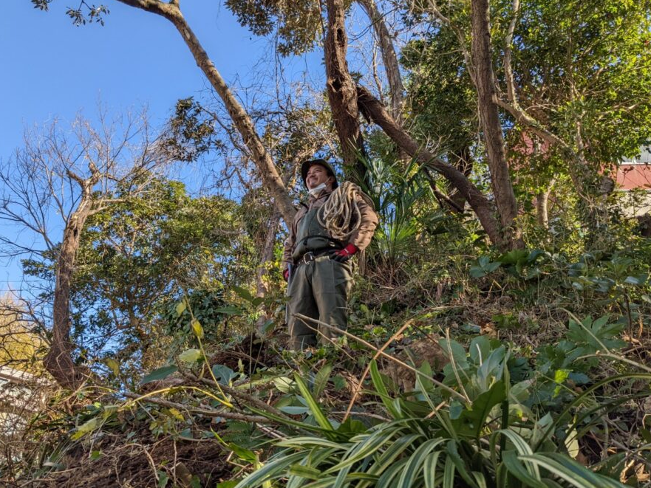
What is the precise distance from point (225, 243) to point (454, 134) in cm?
488

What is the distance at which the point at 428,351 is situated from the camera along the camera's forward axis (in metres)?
2.84

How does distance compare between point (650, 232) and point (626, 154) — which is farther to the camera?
point (626, 154)

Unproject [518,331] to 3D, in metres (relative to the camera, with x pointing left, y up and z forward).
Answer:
(-1.13, -0.51, 3.34)

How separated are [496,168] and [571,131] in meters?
1.95

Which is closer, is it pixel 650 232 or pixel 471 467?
pixel 471 467

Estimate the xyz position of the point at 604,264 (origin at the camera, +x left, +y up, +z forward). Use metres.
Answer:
(-1.85, -0.14, 3.80)

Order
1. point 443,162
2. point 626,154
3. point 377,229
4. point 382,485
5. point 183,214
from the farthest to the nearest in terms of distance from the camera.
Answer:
point 183,214 > point 626,154 > point 443,162 > point 377,229 > point 382,485

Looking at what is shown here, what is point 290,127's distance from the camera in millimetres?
10046

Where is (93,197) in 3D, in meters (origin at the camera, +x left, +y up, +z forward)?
(5.70, 1.14, 13.68)

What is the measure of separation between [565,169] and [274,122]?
4.82 meters

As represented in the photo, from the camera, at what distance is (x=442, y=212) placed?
653 centimetres

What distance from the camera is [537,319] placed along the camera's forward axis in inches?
136

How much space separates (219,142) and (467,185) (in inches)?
227

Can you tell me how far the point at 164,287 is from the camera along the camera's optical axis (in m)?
13.1

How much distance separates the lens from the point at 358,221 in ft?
14.3

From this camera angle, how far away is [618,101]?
29.3 feet

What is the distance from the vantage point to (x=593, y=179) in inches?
217

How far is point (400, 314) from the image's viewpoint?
15.8ft

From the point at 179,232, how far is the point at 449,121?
23.7 feet

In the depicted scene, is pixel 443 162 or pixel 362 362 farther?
pixel 443 162

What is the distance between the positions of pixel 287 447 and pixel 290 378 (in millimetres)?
899

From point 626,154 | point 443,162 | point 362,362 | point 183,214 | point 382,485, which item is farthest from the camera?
point 183,214
